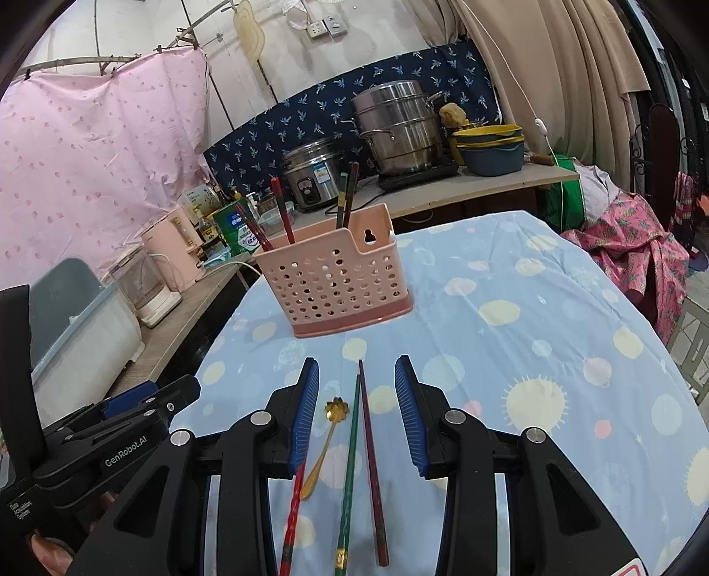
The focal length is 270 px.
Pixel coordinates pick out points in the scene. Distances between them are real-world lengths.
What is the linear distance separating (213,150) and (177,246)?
0.763 meters

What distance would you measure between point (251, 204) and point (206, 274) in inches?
19.04

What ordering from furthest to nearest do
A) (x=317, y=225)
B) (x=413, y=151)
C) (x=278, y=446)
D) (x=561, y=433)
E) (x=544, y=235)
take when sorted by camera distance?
(x=413, y=151)
(x=544, y=235)
(x=317, y=225)
(x=561, y=433)
(x=278, y=446)

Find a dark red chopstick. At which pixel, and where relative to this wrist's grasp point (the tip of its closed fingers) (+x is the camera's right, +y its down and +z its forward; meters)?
(371,461), offset (0.012, 0.113, 0.092)

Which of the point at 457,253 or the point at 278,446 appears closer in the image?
the point at 278,446

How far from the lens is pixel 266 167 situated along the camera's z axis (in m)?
1.212

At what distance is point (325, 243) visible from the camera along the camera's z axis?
327 millimetres

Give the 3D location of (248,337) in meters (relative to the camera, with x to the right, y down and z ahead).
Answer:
(-0.191, 0.070, 0.458)

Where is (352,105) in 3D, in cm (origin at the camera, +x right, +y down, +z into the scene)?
(-1.2, -66.2, 77.9)

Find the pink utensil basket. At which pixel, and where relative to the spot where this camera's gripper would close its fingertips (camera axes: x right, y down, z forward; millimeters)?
(336,283), offset (-27, -55, 230)

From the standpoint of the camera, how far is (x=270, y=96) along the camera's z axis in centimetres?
106.4

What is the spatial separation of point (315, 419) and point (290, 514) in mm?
115

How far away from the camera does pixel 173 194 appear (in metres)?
1.010

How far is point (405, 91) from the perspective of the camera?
676mm

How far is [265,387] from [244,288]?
0.579 m

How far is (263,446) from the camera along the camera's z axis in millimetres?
69

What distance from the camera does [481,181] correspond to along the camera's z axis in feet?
2.309

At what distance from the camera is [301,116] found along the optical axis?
1040 millimetres

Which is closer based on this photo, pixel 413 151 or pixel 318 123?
pixel 413 151

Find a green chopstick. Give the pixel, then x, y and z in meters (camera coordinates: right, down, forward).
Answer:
(348,469), at (-0.007, 0.158, 0.219)
